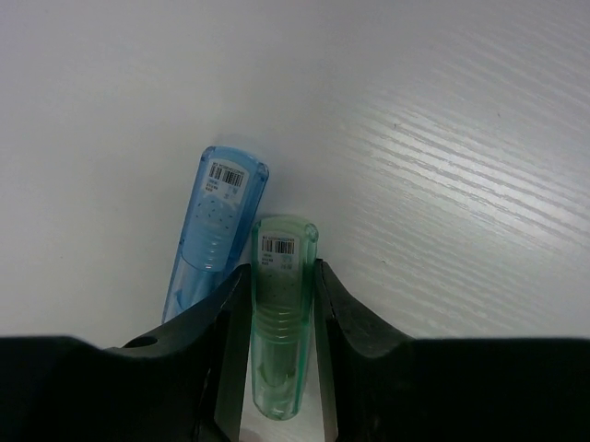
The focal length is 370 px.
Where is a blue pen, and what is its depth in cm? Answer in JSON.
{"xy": [214, 230], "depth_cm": 13.6}
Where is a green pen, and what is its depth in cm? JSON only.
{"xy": [283, 369], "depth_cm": 14.1}
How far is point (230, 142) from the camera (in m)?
0.15
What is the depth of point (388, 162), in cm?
14.1
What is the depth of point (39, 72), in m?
0.15
